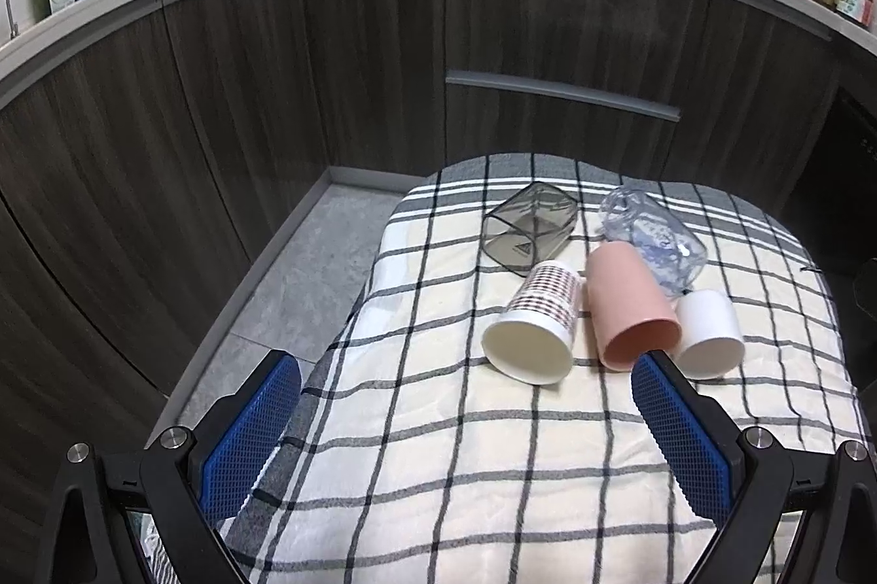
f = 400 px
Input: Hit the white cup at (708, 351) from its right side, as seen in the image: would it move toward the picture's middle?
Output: Yes
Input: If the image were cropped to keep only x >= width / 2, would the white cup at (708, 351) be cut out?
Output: No
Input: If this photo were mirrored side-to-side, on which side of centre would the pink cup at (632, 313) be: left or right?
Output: Left
